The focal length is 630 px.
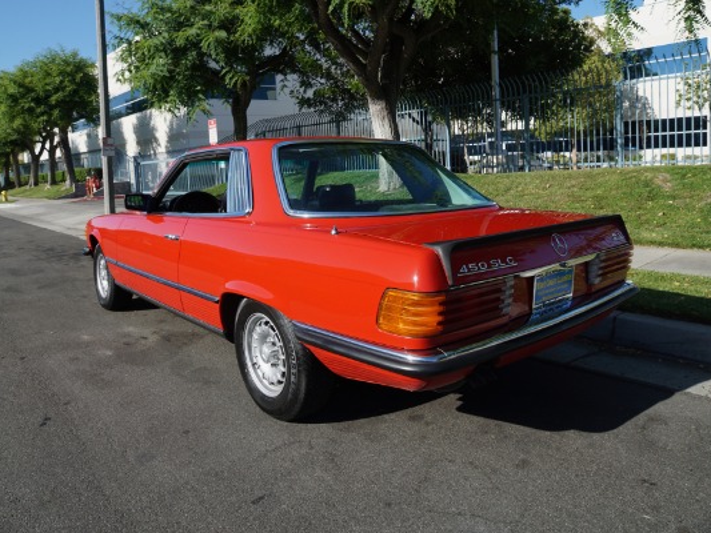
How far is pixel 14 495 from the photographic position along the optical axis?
115 inches

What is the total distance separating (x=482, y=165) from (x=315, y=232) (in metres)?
13.5

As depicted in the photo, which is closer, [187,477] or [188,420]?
[187,477]

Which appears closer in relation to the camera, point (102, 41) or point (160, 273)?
point (160, 273)

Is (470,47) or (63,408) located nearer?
(63,408)

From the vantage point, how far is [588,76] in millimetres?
13271

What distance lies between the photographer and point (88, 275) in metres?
9.17

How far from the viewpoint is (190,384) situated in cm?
433

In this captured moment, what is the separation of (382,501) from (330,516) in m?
0.25

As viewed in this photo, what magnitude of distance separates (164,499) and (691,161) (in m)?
12.3

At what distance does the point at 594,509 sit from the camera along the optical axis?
8.77 feet

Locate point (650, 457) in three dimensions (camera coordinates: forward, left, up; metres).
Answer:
(3.11, -1.45, -0.94)

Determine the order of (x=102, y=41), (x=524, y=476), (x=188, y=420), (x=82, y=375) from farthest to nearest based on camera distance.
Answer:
(x=102, y=41), (x=82, y=375), (x=188, y=420), (x=524, y=476)

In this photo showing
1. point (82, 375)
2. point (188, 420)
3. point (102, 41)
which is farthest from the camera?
point (102, 41)

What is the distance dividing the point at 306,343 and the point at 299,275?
0.35m

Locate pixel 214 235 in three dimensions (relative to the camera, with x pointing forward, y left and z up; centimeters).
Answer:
(405, 91, 20)

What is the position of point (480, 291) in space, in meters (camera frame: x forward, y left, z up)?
(2.95, -0.59, -0.12)

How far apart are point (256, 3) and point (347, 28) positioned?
66.5 inches

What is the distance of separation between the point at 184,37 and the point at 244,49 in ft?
5.58

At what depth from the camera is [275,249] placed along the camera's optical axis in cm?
347

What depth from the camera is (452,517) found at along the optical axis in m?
2.64

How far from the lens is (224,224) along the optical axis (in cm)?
401

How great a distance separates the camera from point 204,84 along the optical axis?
59.9ft
